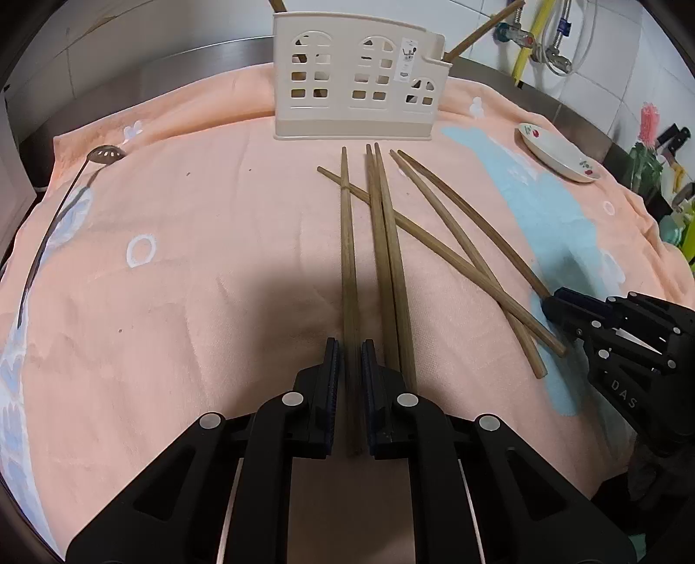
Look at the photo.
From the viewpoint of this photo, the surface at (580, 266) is 19.1 centimetres away.
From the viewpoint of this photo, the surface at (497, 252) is 18.2 centimetres away.
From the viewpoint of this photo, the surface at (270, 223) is 17.2 centimetres away.
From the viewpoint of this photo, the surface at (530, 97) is 36.7 centimetres away.
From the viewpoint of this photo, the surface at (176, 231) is 15.9 centimetres away.
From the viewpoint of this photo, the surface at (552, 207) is 24.8 centimetres away.
